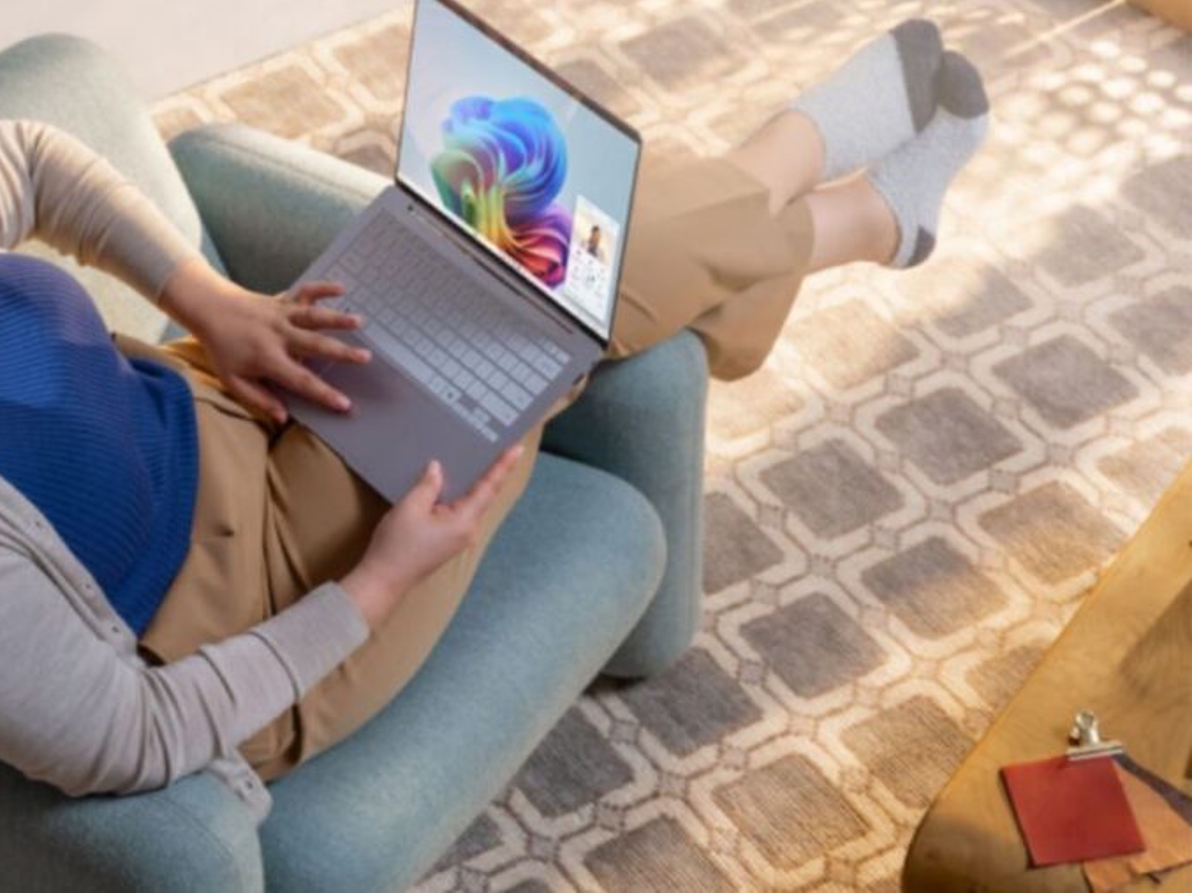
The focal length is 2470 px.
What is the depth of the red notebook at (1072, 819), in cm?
211.7
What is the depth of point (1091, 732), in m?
2.160
